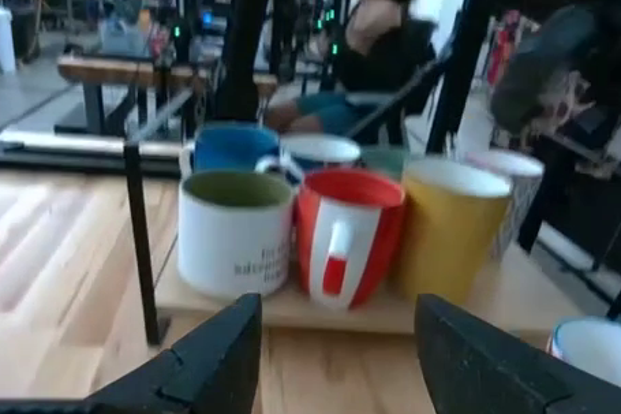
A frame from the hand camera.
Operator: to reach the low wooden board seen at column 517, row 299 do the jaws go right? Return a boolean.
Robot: true
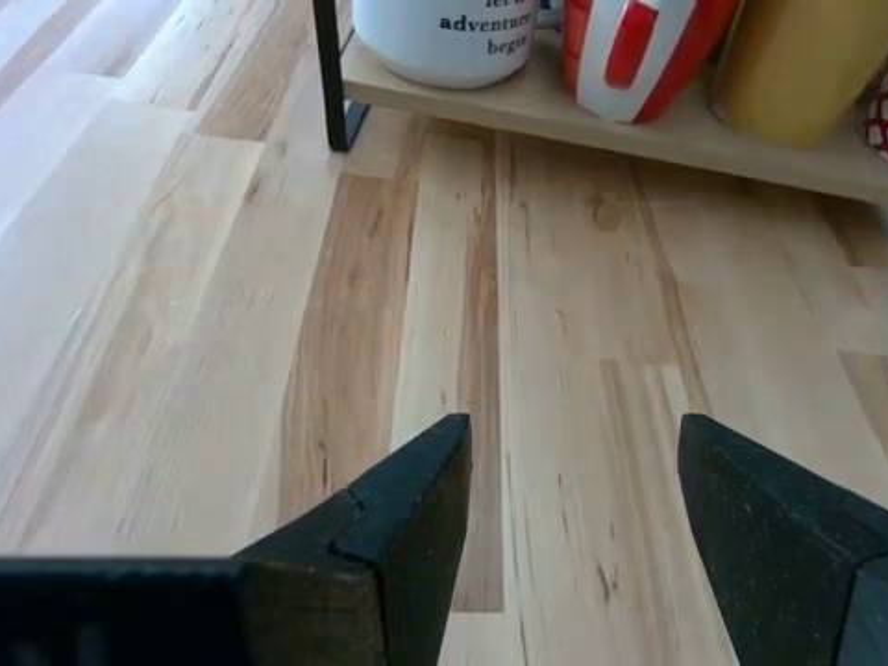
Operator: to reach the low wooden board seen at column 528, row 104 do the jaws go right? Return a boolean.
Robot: false
